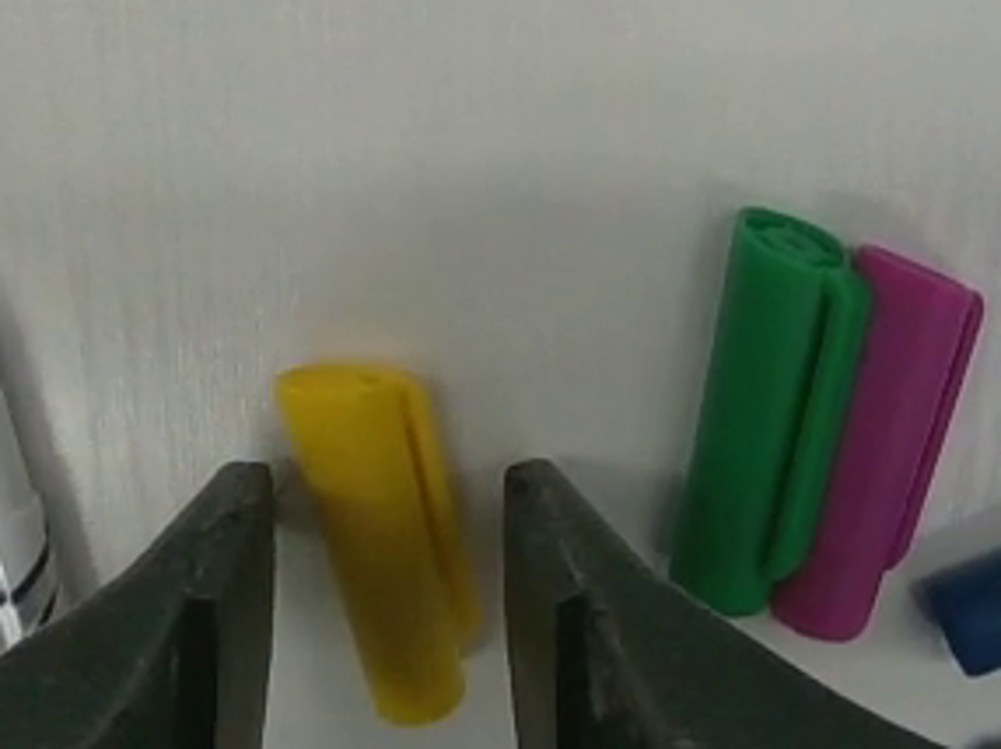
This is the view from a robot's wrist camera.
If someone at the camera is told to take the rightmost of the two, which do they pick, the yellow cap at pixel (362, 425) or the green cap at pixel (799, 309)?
the green cap
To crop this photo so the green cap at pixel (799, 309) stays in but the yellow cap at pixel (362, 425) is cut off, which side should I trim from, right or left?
left
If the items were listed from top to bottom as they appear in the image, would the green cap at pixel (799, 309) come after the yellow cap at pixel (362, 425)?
no
